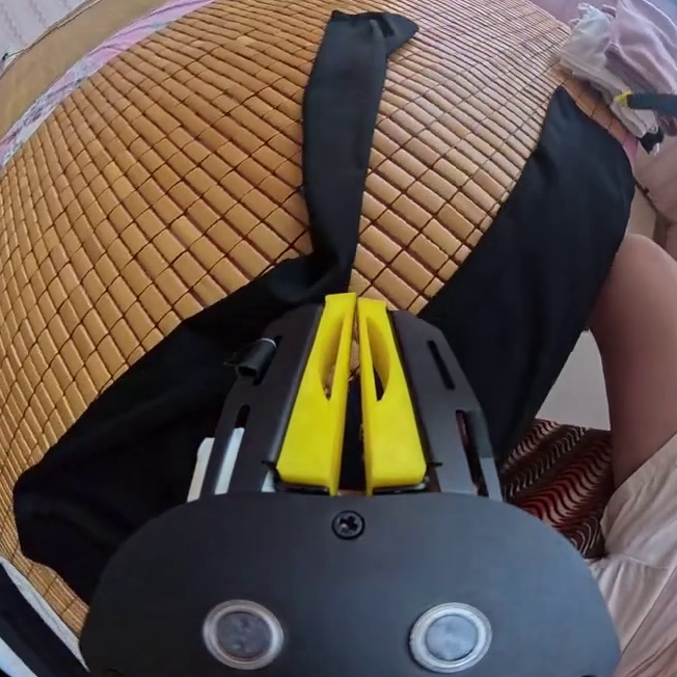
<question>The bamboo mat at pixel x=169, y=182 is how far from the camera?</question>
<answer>24.1 centimeters</answer>
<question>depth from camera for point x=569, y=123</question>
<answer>25.6 centimeters</answer>
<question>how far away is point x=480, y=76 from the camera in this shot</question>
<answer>26.3 centimeters</answer>
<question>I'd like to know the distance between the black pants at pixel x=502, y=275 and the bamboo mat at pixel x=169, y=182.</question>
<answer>33.6 centimeters</answer>
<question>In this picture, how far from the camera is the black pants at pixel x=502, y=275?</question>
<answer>23.1 centimeters</answer>
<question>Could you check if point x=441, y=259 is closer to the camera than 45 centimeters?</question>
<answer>Yep</answer>
